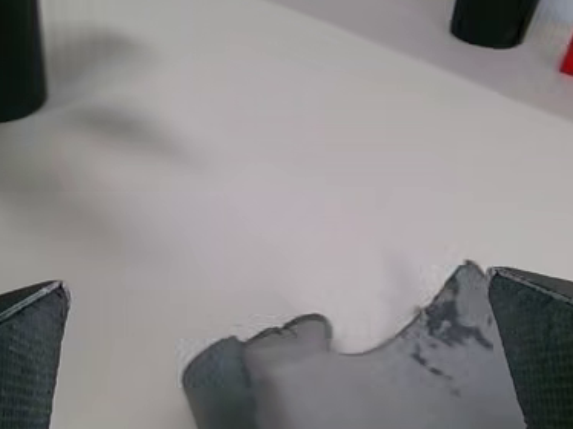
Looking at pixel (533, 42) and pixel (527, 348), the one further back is pixel (533, 42).
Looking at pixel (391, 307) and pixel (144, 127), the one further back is pixel (144, 127).
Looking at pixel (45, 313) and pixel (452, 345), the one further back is pixel (452, 345).
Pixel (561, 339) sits 0.08 m from the camera.
